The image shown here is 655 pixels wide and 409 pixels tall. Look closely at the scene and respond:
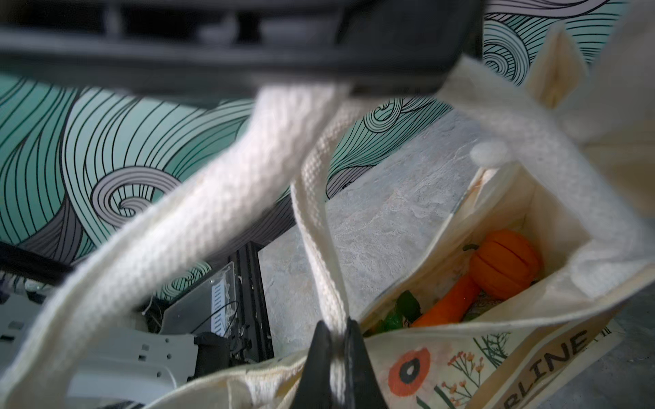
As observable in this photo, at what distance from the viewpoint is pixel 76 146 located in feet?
1.300

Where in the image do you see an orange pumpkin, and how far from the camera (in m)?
(505, 263), 0.236 m

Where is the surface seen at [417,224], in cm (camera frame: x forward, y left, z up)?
(45.5, -16.0, -4.2)

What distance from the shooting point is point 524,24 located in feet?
1.520

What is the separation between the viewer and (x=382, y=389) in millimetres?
153

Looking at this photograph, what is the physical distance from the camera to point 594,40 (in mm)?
385

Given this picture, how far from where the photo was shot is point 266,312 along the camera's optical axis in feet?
1.615

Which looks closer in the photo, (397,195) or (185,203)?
(185,203)

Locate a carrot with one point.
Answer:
(446, 307)

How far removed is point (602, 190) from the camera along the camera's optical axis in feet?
0.258

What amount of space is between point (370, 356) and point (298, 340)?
32.7cm

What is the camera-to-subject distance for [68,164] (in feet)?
1.328

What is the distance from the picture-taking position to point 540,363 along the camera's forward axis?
0.579ft

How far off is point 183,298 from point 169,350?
0.428 metres

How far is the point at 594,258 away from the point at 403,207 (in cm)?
39.3

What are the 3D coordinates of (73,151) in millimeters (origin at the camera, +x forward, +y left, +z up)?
(399, 455, 81)

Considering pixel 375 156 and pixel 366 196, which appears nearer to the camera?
pixel 366 196

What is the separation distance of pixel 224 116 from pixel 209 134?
0.049 m
